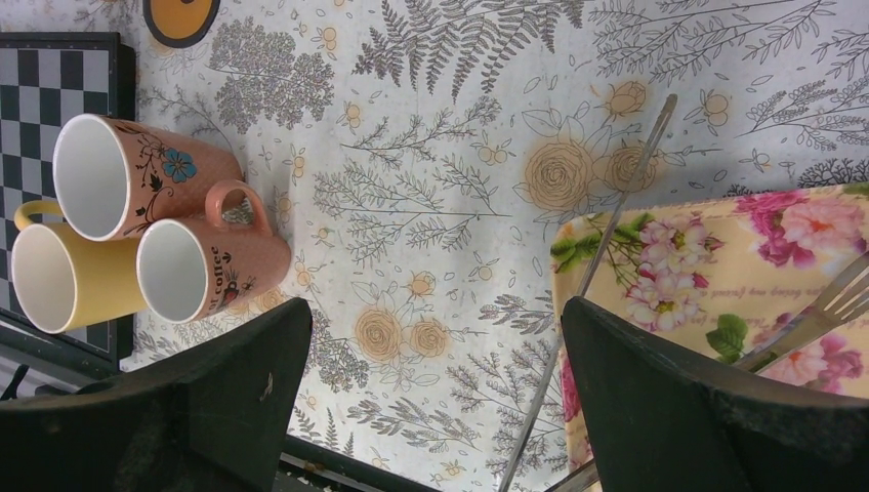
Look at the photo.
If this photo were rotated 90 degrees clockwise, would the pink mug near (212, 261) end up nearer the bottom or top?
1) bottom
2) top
2
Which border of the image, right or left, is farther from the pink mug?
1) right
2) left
1
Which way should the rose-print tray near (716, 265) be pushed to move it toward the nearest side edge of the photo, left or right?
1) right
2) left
1
